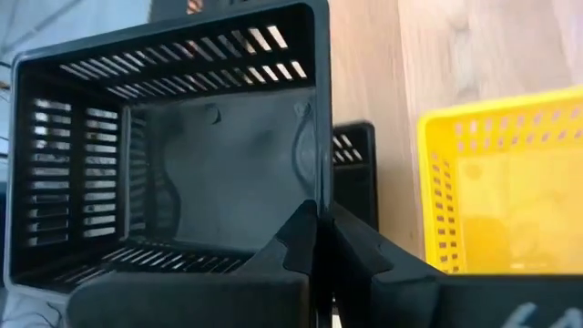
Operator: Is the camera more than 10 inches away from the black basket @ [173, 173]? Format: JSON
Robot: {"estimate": false}
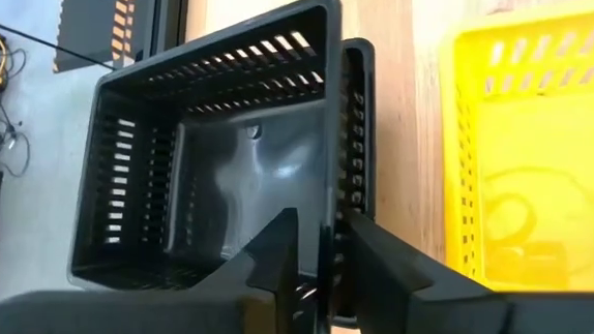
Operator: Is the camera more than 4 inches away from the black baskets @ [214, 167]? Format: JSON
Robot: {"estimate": true}
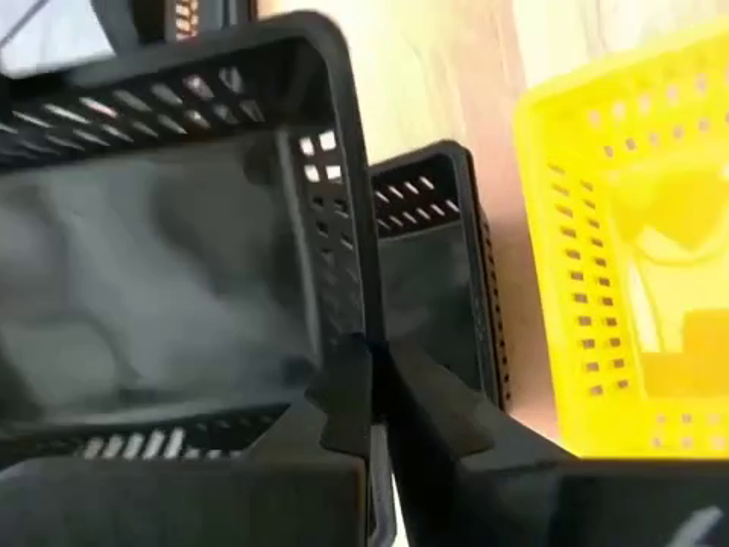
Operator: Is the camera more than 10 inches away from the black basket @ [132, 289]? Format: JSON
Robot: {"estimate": false}
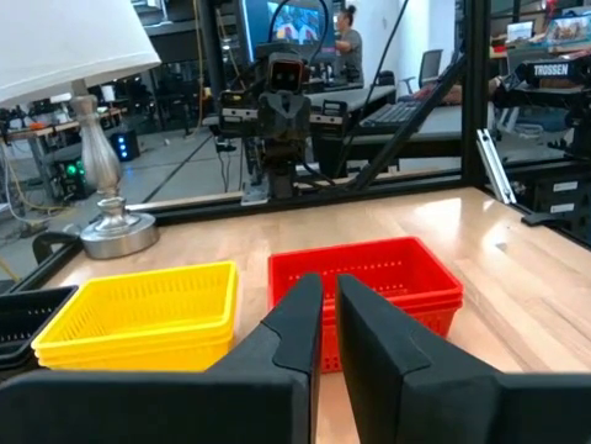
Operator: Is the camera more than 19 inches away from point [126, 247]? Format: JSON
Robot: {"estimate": true}
